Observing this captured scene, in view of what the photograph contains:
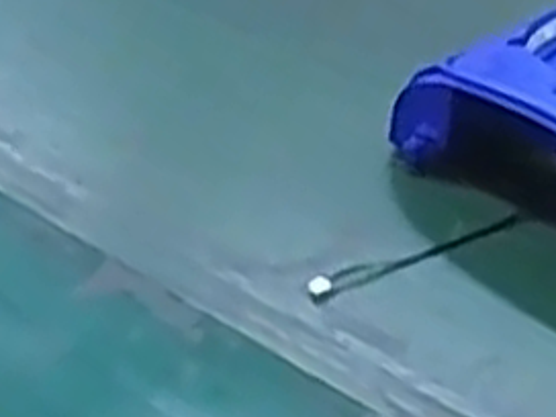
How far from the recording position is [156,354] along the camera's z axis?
54.6 centimetres

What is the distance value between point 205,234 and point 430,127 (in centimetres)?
11.5

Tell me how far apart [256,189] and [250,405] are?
0.521ft

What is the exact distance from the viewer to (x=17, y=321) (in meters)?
0.56

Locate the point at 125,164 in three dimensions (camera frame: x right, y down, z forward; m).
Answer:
(-0.075, -0.022, 0.677)

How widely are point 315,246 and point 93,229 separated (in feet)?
0.33

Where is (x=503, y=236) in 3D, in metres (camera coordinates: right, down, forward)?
(0.098, 0.012, 0.630)

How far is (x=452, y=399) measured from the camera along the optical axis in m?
0.55

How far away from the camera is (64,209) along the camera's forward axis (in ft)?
2.08

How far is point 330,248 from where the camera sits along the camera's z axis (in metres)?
0.62

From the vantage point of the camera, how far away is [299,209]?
0.65 metres

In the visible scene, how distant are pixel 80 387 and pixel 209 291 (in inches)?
3.34

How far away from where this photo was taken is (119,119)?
70.9 centimetres

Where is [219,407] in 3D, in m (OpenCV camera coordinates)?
(-0.022, 0.075, 0.524)

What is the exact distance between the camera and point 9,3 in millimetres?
812

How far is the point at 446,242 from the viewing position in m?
0.63
